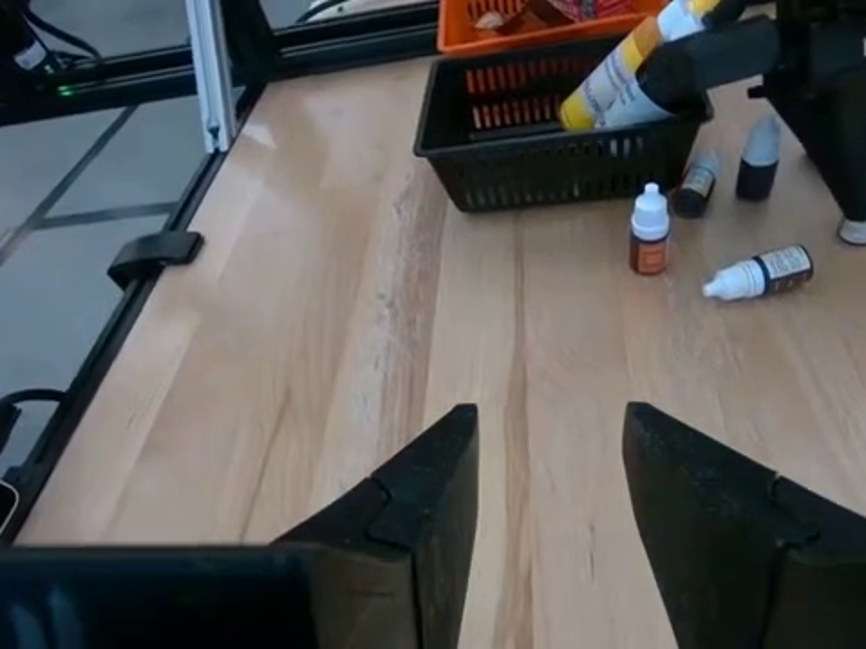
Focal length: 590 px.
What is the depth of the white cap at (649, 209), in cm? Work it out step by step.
Actual size ≈ 2.7 cm
Edges: (649, 183), (649, 239)
Size in the image = 239 − 183 = 56 px
Depth = focal length × actual size ÷ size in the image = 590 × 2.7 ÷ 56 = 28.4 cm
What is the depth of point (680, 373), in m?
0.264
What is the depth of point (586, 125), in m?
0.345
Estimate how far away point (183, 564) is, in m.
0.035
